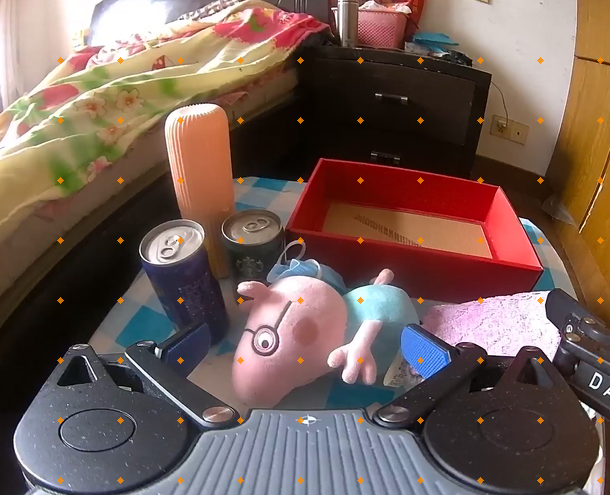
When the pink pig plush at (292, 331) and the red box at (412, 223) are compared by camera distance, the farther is the red box.
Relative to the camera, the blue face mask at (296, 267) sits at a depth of 233 mm.
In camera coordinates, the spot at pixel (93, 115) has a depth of 300 mm.
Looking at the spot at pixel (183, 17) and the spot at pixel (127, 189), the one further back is the spot at pixel (183, 17).
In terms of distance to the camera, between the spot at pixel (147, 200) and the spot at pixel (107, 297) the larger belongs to the spot at pixel (147, 200).
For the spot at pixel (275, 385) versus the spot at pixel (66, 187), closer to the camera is the spot at pixel (275, 385).
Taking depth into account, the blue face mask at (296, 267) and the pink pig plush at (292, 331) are 60 mm apart.
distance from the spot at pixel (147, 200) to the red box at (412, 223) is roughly 388 mm
